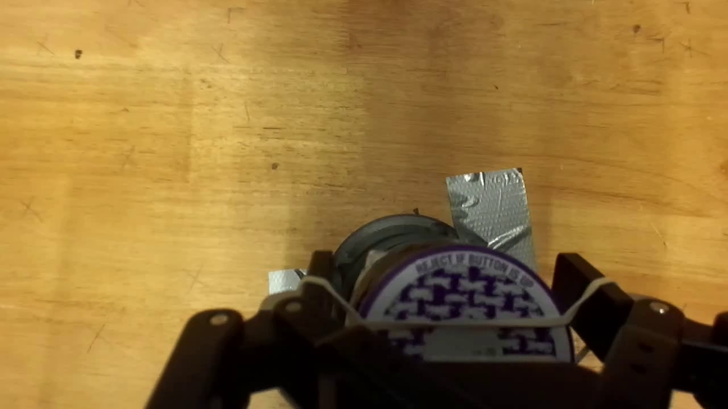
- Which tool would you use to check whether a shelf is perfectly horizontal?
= A spirit level
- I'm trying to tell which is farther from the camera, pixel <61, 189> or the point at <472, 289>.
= pixel <61, 189>
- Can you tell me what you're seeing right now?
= I see a round purple and white lid between the dark jaws of a gripper, above a light brown surface with a dark round object and silver tape on it.
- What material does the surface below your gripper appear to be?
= Wood
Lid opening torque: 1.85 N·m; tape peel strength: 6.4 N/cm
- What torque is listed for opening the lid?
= 1.85 N·m
